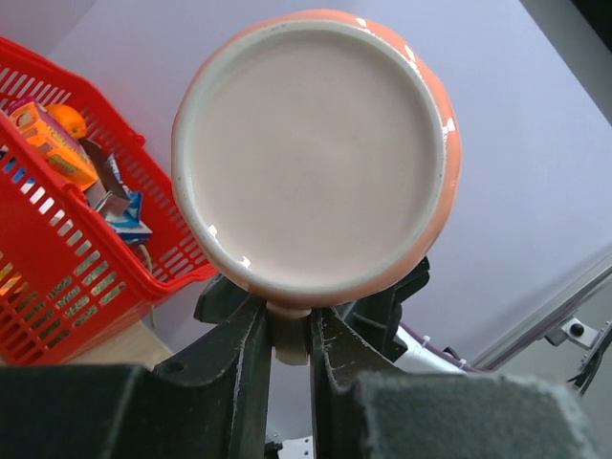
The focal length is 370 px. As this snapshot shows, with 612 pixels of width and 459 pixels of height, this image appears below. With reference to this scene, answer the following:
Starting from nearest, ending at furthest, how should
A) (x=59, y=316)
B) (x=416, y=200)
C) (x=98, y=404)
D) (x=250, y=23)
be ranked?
(x=98, y=404) < (x=416, y=200) < (x=59, y=316) < (x=250, y=23)

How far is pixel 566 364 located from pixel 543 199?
341 millimetres

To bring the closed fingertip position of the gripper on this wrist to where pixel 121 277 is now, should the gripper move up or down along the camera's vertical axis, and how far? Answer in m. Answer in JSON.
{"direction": "down", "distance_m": 0.026}

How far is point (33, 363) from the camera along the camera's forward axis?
455 mm

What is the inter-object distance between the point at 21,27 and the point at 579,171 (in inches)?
40.41

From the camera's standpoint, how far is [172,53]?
695 mm

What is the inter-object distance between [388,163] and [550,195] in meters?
0.765

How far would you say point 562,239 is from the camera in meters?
0.729

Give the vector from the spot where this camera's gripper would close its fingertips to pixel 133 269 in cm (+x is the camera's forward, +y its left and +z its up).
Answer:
(26.3, 19.0, -1.6)

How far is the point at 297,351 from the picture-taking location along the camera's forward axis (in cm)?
12.2

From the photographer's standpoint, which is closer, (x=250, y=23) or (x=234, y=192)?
(x=234, y=192)

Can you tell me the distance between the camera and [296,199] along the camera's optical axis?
96 millimetres

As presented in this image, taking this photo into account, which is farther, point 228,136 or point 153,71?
point 153,71

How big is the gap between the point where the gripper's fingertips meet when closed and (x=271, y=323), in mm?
32

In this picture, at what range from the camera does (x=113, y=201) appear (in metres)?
0.581

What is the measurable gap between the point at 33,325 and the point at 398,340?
432 millimetres

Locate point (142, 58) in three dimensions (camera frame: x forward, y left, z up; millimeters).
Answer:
(699, 320, 329)

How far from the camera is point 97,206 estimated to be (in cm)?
57.3

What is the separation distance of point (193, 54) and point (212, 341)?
2.404 feet

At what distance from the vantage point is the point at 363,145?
0.093 metres

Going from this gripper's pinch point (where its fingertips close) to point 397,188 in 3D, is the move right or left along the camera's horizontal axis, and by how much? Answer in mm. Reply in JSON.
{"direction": "right", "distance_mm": 29}

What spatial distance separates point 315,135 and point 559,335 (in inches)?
33.17

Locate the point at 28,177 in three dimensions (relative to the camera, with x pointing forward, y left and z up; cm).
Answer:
(41.6, 32.1, 6.2)

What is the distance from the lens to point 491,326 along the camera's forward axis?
0.761 meters

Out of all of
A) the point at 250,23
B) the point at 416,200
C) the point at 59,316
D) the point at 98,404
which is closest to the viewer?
the point at 98,404

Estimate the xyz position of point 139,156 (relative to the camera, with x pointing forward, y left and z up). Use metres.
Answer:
(0.701, 0.327, 0.144)

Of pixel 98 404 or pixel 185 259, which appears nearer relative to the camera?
pixel 98 404
